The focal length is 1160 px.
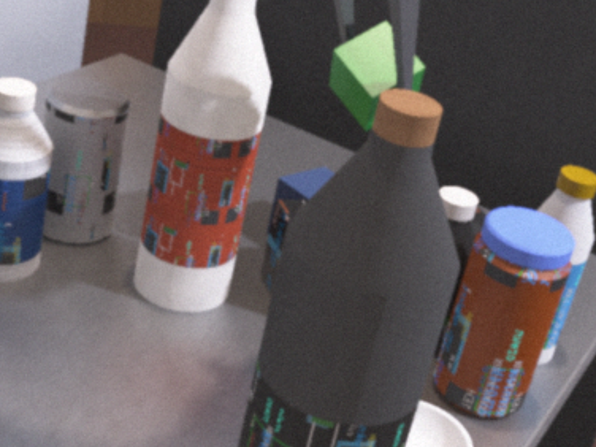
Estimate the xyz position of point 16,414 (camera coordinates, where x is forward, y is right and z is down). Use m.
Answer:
(0.772, -0.183, 0.124)

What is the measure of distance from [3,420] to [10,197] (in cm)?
17.7

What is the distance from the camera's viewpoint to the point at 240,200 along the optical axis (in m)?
0.88

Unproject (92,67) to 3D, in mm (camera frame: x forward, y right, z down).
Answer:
(1287, -226, -172)

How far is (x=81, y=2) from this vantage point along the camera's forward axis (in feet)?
4.40

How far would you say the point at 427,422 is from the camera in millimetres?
824

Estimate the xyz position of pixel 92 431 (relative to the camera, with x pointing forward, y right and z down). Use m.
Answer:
(0.771, -0.134, 0.136)

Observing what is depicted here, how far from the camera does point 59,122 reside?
0.91m

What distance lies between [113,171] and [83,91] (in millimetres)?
69

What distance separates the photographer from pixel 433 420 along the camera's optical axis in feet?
2.70

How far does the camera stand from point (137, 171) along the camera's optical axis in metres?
1.09

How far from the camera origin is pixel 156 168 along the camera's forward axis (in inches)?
34.41

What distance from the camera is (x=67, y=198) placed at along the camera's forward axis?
939 mm

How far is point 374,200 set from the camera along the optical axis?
0.54m
